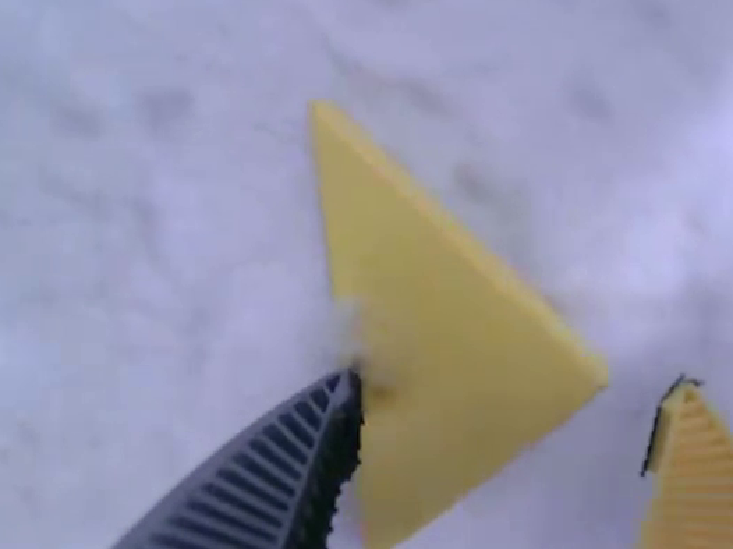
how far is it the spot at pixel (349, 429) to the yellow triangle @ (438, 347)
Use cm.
roughly 2.3 centimeters
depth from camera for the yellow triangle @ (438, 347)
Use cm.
It's about 12.3 centimeters away.
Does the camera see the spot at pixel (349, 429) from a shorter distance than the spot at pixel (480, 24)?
No
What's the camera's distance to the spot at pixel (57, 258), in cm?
Somewhere near 11.6 centimeters.
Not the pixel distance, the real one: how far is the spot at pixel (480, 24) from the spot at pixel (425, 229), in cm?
3.5 centimeters or so.
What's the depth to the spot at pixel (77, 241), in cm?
Maybe 11.4 centimeters.
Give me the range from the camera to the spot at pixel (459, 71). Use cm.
Roughly 9.8 centimeters from the viewpoint.
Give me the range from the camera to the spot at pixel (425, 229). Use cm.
About 11.2 centimeters.
